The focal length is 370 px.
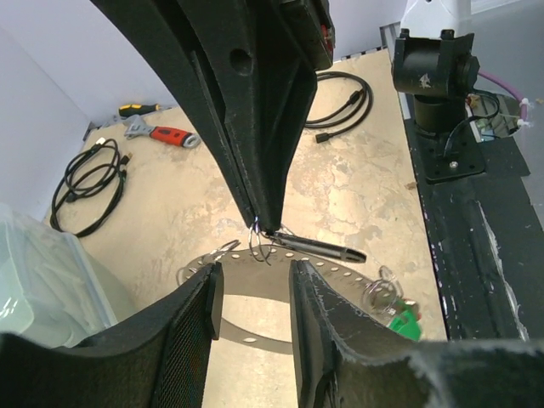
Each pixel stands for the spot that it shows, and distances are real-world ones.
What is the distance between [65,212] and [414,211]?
0.649 meters

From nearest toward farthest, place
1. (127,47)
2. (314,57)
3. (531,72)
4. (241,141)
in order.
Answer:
(241,141) < (314,57) < (531,72) < (127,47)

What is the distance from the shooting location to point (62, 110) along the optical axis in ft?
2.857

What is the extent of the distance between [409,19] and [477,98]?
18.3cm

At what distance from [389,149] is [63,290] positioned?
44.5 cm

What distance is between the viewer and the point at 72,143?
34.76 inches

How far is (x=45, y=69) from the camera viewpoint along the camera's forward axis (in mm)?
838

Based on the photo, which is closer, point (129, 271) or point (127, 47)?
point (129, 271)

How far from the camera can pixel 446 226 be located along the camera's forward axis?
42.1cm

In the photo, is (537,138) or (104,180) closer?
(537,138)

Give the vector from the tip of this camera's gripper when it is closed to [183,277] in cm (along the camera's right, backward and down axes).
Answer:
(-12.1, -37.2, 7.9)

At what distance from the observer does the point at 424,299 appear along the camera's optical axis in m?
0.385

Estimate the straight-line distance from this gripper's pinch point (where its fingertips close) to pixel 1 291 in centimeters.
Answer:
27.8

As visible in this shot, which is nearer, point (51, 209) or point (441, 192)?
point (441, 192)

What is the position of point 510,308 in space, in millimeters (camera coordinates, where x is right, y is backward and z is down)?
(231, -346, 101)

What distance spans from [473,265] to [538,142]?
0.187m

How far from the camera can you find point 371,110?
584mm

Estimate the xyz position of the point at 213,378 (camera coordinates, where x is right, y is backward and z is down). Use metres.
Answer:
(-0.067, -0.416, 0.201)

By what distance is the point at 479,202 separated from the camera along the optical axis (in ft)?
1.379

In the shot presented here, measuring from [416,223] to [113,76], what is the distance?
0.741 metres

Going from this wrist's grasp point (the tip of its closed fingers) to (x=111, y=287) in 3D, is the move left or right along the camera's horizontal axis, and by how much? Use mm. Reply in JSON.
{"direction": "left", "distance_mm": 199}

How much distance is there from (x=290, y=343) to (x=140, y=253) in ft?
0.978

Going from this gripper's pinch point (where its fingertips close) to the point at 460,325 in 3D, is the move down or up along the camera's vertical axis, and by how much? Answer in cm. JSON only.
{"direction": "down", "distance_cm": 9.5}

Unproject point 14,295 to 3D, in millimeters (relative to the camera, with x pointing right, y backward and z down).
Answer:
(-217, -307, 77)

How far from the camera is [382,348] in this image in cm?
7.0

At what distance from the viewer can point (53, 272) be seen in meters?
0.382

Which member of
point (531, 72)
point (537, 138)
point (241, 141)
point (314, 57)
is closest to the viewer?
point (241, 141)
